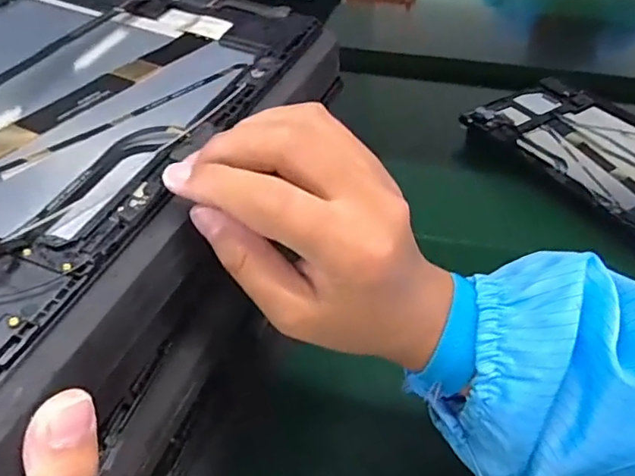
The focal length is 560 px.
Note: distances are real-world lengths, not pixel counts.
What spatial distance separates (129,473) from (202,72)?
16.7 centimetres

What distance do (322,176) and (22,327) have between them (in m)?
0.098

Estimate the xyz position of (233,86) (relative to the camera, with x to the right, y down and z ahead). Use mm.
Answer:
(-36, -66, 248)

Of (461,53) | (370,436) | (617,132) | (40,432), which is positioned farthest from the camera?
(461,53)

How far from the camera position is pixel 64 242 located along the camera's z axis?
0.614 ft

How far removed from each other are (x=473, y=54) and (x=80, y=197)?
1.524 meters

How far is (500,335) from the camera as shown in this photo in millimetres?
218

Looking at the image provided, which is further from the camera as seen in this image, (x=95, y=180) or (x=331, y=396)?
(x=331, y=396)

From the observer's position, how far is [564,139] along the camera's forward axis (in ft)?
1.773

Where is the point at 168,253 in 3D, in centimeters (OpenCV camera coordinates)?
(-5.0, 0.5, 19.7)

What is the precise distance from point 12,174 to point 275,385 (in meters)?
0.194

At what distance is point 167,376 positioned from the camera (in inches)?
8.81

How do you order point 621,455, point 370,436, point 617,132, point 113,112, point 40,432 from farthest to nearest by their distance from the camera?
1. point 617,132
2. point 370,436
3. point 113,112
4. point 621,455
5. point 40,432

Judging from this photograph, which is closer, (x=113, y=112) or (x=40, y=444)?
(x=40, y=444)

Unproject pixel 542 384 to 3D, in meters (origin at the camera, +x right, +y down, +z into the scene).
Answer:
(0.086, 0.056, 0.206)

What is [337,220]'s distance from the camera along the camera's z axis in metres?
0.182

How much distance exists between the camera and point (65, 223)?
0.194m

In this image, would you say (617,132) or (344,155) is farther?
(617,132)

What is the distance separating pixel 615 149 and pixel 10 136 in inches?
20.12

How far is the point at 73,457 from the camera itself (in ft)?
0.516

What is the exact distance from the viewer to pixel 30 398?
0.520 feet

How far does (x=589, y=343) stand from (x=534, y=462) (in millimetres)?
55

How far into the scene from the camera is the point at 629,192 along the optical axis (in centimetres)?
47.9
